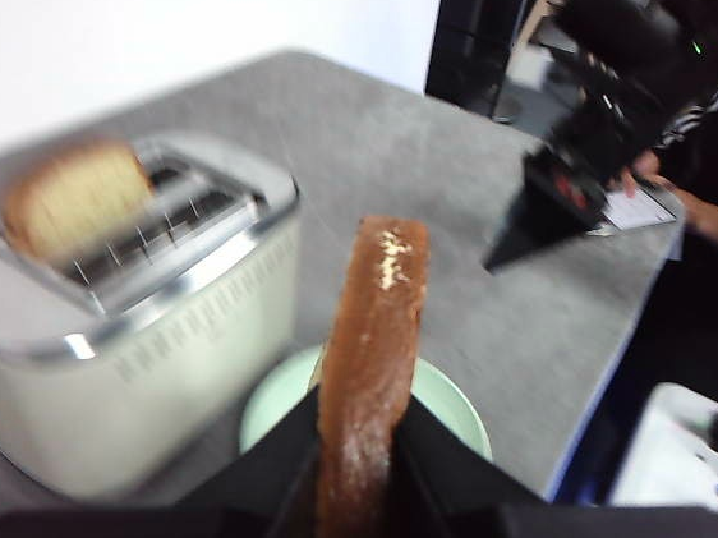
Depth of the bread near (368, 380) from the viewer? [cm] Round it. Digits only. 10
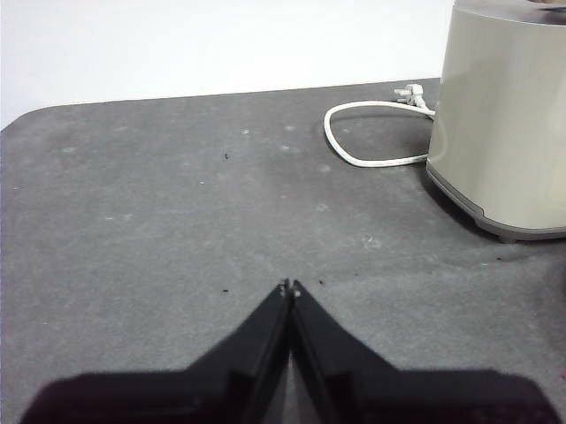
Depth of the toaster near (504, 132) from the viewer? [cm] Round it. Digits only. 30
